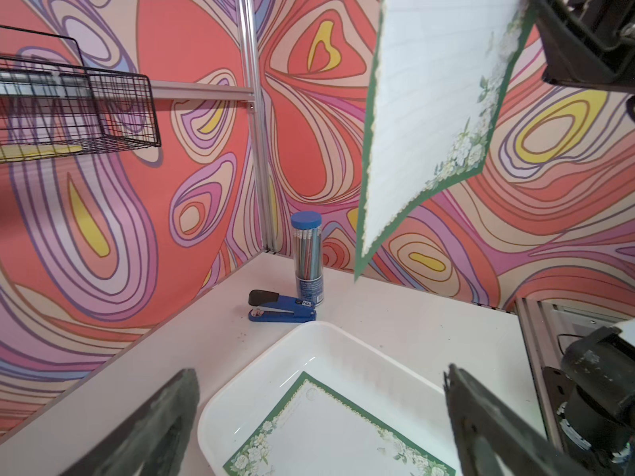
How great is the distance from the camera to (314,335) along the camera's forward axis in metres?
0.48

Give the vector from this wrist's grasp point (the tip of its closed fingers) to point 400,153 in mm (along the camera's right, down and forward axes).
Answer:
(40, -87, 32)

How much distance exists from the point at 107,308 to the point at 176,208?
241 mm

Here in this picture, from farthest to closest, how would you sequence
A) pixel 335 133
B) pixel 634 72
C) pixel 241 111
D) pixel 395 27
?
pixel 241 111 > pixel 335 133 > pixel 634 72 > pixel 395 27

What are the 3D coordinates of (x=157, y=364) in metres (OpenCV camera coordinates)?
(-0.300, 0.222, 0.504)

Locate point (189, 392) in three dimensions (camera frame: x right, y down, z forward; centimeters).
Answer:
(-4.4, 4.9, 9.1)

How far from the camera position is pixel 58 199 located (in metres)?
0.45

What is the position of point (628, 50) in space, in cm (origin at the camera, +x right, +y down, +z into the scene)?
(19.0, -10.7, 15.9)

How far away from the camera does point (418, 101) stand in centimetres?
12.6

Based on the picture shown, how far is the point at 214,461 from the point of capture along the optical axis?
11.77 inches

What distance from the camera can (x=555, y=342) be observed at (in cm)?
51.5

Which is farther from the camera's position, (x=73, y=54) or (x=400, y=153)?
(x=73, y=54)

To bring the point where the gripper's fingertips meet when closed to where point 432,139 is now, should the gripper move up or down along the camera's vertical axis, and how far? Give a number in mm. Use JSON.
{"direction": "up", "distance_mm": 102}

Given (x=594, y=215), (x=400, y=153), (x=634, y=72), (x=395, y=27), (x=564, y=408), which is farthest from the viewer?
(x=594, y=215)

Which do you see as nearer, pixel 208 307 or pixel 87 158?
pixel 87 158

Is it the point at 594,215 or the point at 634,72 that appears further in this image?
the point at 594,215

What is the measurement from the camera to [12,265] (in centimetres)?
41.0

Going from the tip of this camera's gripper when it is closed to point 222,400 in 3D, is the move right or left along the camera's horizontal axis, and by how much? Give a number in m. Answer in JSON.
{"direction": "left", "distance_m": 0.131}

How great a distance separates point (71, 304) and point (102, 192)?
0.20 m

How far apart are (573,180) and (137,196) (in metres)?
0.88

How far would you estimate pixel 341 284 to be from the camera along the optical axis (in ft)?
2.33

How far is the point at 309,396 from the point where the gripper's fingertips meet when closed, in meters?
0.39

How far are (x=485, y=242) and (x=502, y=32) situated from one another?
56.0 centimetres

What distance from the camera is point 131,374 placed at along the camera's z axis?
0.49 m

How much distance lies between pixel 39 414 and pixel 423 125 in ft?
2.21

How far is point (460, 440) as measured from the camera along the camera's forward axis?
3.41 inches

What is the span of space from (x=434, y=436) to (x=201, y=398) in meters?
0.36
